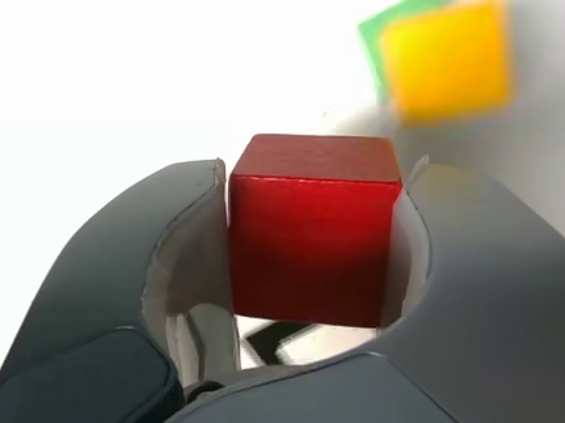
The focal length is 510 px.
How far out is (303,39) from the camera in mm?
273

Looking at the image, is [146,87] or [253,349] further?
[253,349]

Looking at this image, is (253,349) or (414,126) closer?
(414,126)

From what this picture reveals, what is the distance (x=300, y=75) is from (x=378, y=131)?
52 mm

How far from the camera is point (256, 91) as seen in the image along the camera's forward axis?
0.933 feet

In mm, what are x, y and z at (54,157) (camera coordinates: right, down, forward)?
(-144, -34, 309)

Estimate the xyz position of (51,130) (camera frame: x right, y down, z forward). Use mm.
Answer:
(-143, -51, 303)

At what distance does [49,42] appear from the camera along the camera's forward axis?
0.29 m

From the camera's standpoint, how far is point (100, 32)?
0.28 meters

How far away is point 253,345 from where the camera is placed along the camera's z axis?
0.34 meters

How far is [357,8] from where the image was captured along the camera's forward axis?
26.6 cm

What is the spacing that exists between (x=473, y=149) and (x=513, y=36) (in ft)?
0.19

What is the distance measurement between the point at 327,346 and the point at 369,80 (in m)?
0.17

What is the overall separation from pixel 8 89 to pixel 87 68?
55 millimetres

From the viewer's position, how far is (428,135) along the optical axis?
0.929 feet

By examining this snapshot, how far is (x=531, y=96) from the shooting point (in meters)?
0.27

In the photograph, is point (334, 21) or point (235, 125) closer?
point (334, 21)
